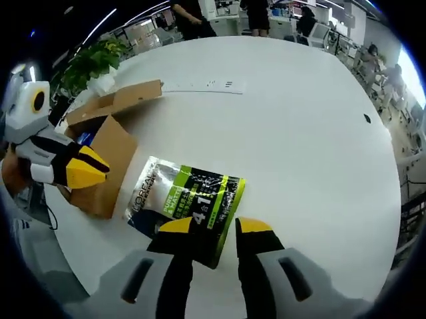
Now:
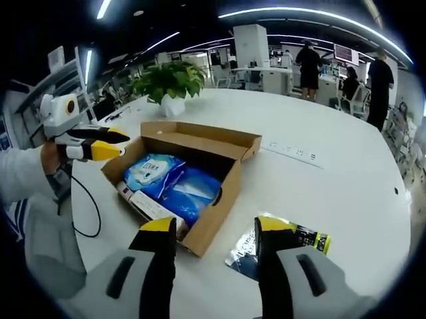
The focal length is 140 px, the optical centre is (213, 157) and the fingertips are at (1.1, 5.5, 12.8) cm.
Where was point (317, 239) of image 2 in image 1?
[224, 186]
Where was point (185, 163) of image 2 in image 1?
[90, 135]
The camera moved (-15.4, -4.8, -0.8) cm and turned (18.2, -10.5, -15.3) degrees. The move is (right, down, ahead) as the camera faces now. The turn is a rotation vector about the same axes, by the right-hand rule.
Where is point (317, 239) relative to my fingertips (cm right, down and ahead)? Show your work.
Same point in image 1: (224, 186)
Lens distortion: too large to triangulate
Depth ≈ 16.0 cm
Right of the camera ≈ 18.0 cm
Down from the camera ≈ 14.3 cm
From the fingertips = (right, down, depth) - fingertips = (18.0, 14.3, 16.0) - (1.1, 5.5, 12.8) = (16.9, 8.8, 3.2) cm
If I closed now, would that point be between the fingertips? no
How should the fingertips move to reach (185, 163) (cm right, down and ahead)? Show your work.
Same point in image 1: (90, 135)
Lens distortion: too large to triangulate
Depth ≈ 28.1 cm
Right of the camera ≈ -5.8 cm
Down from the camera ≈ 1.3 cm
From the fingertips = (right, down, depth) - fingertips = (-5.8, 1.3, 28.1) - (1.1, 5.5, 12.8) = (-6.9, -4.2, 15.3) cm
If I closed now, would that point be between the fingertips? no
